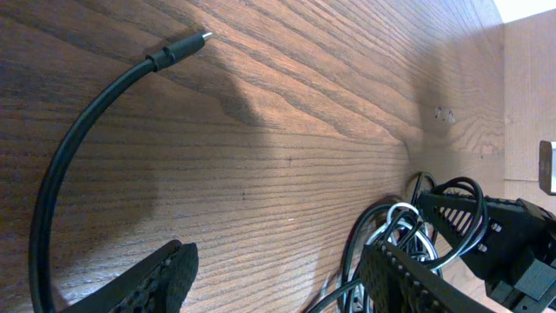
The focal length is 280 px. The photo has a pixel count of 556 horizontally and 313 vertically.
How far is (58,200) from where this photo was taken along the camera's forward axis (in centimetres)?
9.2

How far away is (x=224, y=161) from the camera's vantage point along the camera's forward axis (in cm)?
13.7

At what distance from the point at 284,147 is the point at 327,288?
0.10 m

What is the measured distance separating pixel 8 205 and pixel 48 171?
0.53 inches

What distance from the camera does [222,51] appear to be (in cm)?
13.6

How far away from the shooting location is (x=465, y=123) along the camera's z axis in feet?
1.50

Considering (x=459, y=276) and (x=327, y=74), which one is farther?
(x=459, y=276)

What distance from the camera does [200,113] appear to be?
0.13 m

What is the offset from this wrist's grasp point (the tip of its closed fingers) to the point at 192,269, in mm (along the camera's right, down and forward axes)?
(-31, 8, 8)

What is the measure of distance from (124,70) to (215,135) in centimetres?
4.5

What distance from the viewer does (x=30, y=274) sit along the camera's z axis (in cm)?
8.6

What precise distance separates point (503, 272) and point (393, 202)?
0.311 ft

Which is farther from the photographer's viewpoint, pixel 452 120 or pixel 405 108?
pixel 452 120

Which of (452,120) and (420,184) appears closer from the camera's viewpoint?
(420,184)

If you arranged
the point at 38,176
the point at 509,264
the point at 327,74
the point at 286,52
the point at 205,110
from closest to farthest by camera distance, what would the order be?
the point at 38,176
the point at 205,110
the point at 286,52
the point at 327,74
the point at 509,264

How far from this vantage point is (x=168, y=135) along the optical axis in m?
0.12

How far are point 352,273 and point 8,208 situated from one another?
0.663ft

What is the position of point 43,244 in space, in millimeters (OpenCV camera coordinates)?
(-75, 28, 88)

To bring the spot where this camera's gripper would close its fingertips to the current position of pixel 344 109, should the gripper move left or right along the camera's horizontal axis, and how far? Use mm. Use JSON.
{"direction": "right", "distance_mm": 49}

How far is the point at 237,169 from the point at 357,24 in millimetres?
161

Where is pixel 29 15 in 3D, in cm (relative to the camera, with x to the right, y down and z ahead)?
(-7.8, -4.4, 8.7)

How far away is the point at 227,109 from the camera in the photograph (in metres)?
0.14

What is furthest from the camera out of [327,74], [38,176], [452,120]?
[452,120]

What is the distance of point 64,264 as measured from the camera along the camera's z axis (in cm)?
9.3

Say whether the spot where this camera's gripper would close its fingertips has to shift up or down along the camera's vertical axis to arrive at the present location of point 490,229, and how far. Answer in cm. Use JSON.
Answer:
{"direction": "down", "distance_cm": 2.5}

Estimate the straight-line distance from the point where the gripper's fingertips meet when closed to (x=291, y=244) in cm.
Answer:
7.7

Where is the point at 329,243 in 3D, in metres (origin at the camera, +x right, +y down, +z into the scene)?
(0.035, 0.060, 0.196)
